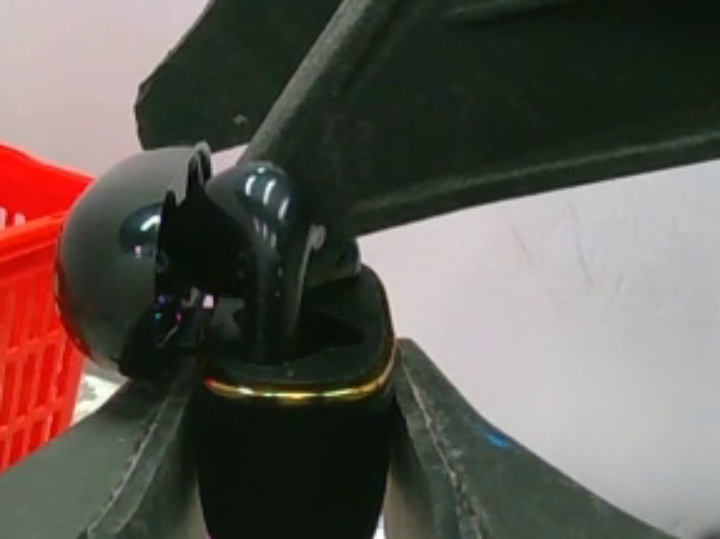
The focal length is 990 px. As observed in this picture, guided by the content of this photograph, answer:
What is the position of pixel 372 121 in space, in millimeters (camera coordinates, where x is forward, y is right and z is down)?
(120, 1, -18)

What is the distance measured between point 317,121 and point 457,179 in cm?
2.0

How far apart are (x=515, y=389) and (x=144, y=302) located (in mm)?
696

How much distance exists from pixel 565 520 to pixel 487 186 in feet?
0.176

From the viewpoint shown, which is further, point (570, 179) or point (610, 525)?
point (570, 179)

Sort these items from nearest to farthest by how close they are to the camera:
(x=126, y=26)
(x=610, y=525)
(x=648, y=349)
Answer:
1. (x=610, y=525)
2. (x=648, y=349)
3. (x=126, y=26)

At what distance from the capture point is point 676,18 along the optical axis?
127 mm

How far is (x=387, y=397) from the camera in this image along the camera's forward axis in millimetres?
117

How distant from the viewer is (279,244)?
4.50 inches

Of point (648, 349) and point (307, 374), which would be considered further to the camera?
point (648, 349)

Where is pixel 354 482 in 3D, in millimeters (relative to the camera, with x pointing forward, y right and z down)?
(119, -1, 25)

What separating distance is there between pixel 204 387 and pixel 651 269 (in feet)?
2.092

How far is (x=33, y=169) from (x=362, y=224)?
0.507 meters

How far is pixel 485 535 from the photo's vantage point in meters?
0.076

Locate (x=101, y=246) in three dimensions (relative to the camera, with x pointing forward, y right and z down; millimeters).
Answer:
(99, -26, -2)

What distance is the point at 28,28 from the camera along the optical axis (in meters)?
0.821

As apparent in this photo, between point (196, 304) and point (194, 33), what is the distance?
10.3 centimetres

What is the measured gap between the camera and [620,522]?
8.0 cm

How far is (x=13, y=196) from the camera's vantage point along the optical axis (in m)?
0.594

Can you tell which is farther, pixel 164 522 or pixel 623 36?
pixel 623 36

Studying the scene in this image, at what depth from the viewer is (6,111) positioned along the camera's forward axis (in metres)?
0.855

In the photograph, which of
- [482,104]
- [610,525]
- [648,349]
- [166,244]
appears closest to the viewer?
[610,525]

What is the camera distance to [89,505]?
0.081 metres
